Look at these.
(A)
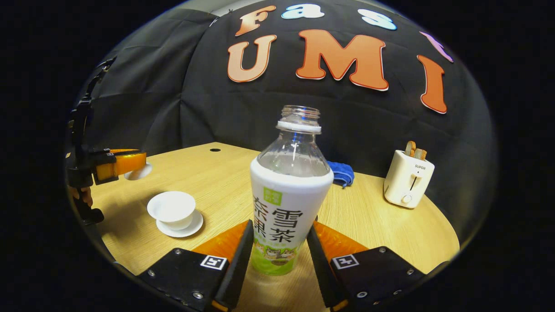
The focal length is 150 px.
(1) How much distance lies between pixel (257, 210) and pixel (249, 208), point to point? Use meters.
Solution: 0.187 m
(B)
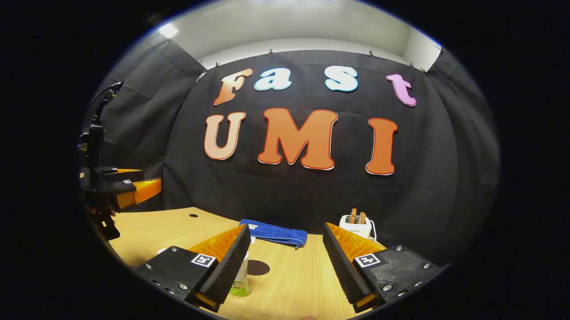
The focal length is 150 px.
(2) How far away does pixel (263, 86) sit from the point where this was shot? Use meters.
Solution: 0.683 m
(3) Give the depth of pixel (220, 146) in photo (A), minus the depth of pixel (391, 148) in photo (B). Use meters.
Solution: 0.188 m
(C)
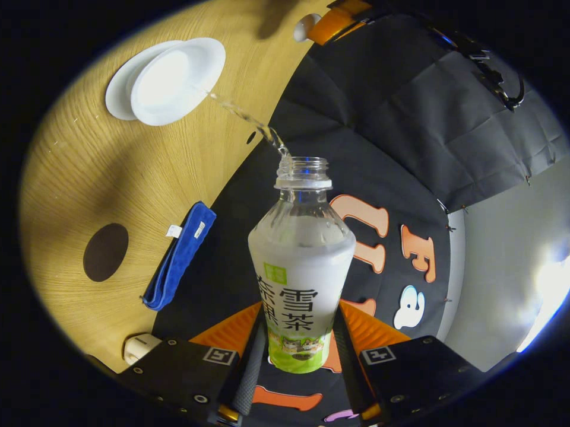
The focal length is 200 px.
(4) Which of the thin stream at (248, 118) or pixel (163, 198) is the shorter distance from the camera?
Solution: pixel (163, 198)
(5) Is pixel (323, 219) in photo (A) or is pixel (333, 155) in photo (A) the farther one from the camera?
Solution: pixel (333, 155) in photo (A)
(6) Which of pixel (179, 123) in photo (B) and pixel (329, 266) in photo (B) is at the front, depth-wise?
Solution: pixel (329, 266) in photo (B)
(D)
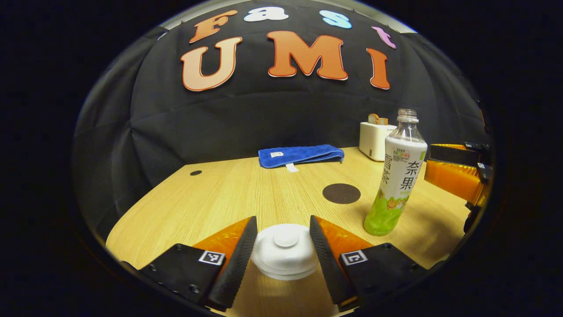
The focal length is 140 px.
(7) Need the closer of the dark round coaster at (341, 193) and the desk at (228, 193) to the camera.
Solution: the dark round coaster
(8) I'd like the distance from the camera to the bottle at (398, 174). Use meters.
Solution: 0.125 m
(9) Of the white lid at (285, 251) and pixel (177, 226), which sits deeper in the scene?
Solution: pixel (177, 226)
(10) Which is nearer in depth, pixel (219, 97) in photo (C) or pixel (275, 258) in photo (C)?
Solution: pixel (275, 258) in photo (C)
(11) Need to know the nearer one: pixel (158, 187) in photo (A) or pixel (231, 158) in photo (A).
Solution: pixel (158, 187) in photo (A)
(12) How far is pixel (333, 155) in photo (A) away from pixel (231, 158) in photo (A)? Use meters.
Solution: 0.354 m
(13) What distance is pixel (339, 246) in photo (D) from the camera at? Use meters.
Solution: 0.080 m
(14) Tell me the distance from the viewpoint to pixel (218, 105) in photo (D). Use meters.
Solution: 0.520 m
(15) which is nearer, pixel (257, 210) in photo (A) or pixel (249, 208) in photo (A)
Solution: pixel (257, 210) in photo (A)
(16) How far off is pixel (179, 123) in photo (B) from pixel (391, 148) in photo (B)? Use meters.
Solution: 1.295 m
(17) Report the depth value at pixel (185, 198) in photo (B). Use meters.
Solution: 0.680 m
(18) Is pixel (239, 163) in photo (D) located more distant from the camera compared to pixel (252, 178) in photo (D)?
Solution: yep
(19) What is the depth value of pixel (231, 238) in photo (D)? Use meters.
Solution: 0.095 m
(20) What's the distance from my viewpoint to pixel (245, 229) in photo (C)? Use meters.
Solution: 0.523 m
